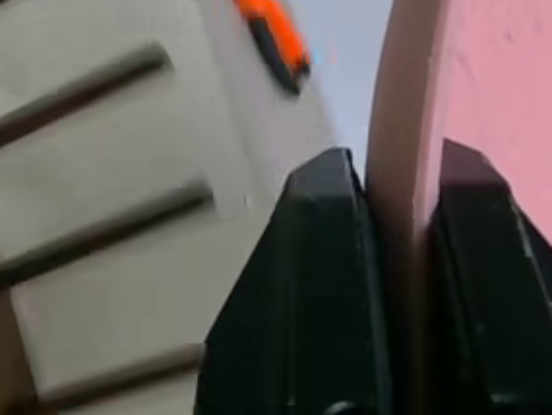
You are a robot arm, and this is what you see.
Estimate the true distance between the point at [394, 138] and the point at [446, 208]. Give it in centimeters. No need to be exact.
Somewhere around 1 centimeter.
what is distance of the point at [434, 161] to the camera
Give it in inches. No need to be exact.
That's 3 inches.
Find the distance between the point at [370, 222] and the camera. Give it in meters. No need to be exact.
About 0.08 meters.
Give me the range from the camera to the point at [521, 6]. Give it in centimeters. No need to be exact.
Estimated at 13 centimeters.
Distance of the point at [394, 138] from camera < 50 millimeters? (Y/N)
N
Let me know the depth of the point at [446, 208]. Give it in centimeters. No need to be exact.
Around 8 centimeters.
